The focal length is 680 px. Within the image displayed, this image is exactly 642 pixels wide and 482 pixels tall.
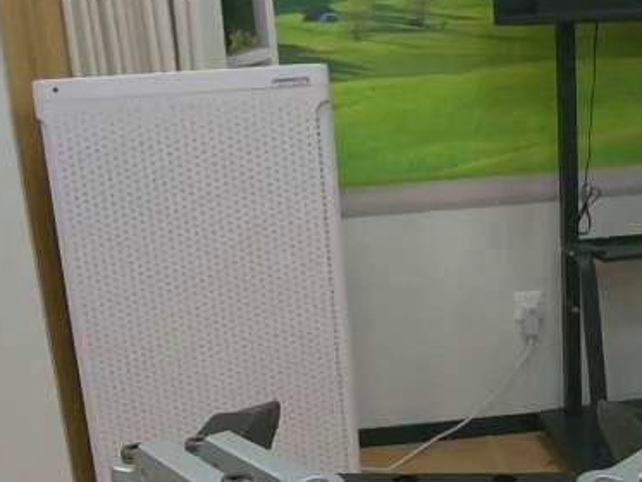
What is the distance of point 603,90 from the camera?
1820 mm

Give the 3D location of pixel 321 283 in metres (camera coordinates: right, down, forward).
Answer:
(0.002, 0.087, 1.403)

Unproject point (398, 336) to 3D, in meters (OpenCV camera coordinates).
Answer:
(0.227, 0.280, 1.963)

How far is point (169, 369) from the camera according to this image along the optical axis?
144.6 centimetres

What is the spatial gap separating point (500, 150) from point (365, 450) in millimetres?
958

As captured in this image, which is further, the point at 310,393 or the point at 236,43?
the point at 236,43

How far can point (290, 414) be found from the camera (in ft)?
4.759

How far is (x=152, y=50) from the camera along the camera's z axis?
1.703 meters

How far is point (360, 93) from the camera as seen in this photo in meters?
1.856

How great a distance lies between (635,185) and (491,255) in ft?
1.522

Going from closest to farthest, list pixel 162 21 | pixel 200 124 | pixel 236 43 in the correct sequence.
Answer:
1. pixel 200 124
2. pixel 162 21
3. pixel 236 43

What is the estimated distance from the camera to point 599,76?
1.815 meters

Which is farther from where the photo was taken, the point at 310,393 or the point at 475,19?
the point at 475,19

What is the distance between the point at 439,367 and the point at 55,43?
4.278ft

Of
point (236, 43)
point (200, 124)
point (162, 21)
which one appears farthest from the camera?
point (236, 43)

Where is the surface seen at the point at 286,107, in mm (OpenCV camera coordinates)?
(-64, -260, 1349)

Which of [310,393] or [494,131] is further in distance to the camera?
[494,131]

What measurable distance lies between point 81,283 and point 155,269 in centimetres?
15.0

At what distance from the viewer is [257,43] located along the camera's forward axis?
6.068 feet

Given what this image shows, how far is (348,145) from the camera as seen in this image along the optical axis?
1865mm

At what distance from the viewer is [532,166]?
1.864 meters

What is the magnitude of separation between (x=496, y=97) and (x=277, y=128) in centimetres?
76.4

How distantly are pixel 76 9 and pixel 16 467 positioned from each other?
105.3cm
